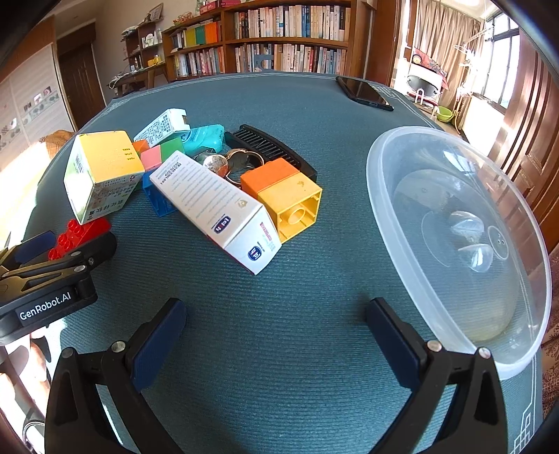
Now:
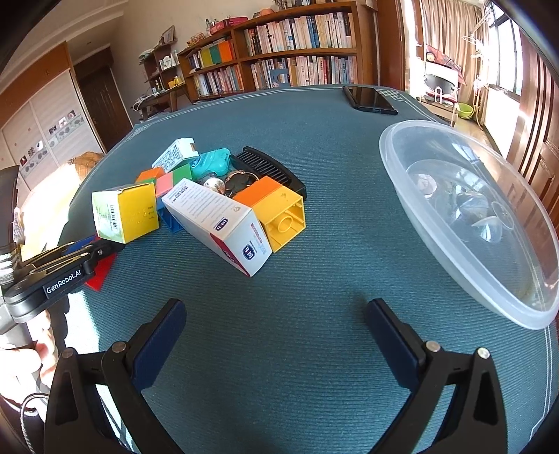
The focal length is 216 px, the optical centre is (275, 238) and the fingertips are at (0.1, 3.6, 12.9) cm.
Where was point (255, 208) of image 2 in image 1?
[264, 195]
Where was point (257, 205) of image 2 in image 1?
[266, 190]
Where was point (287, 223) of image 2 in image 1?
[297, 216]
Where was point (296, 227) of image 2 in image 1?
[305, 221]
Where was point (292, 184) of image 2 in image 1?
[303, 168]
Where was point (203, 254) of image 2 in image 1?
[199, 242]
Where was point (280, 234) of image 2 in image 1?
[289, 226]
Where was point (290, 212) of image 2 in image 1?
[304, 204]
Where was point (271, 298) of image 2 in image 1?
[276, 296]
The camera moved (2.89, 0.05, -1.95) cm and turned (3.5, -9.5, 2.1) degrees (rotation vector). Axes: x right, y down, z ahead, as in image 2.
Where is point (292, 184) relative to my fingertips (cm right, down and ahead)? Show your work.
Same point in image 1: (303, 168)
Lens distortion: small
Without the rotation = (303, 168) rotated by (-3.5, 9.5, -2.1) degrees = (337, 179)
Shift in x = 337 - 292 = 45 px
Pixels from centre = 337 - 275 = 62 px
Depth = (focal length * move right - pixels from centre * move ahead) / shift = (216 * 2.89 - 62 * (-1.95)) / 45 = (624.24 - (-120.9)) / 45 = 745.14 / 45 = 16.6 cm
Right of the camera ~ 1.4 cm
Down from the camera ~ -4.3 cm
From the fingertips = (right, down, depth) - fingertips = (1.4, -4.3, 16.6) - (0.1, 3.6, 12.9) = (1.3, -7.9, 3.7) cm
If I closed now, would that point be between the fingertips? no
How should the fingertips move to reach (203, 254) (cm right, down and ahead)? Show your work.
Same point in image 1: (199, 242)
Lens distortion: small
Without the rotation = (199, 242) rotated by (-3.5, 9.5, -2.1) degrees = (238, 257)
Shift in x = 238 - 203 = 35 px
Pixels from centre = 238 - 275 = -37 px
Depth = (focal length * move right - pixels from centre * move ahead) / shift = (216 * 2.89 - (-37) * (-1.95)) / 35 = (624.24 - 72.15) / 35 = 552.09 / 35 = 15.8 cm
Right of the camera ~ -5.5 cm
Down from the camera ~ 1.2 cm
From the fingertips = (right, down, depth) - fingertips = (-5.5, 1.2, 15.8) - (0.1, 3.6, 12.9) = (-5.6, -2.4, 2.9) cm
If I closed now, would that point be between the fingertips? no
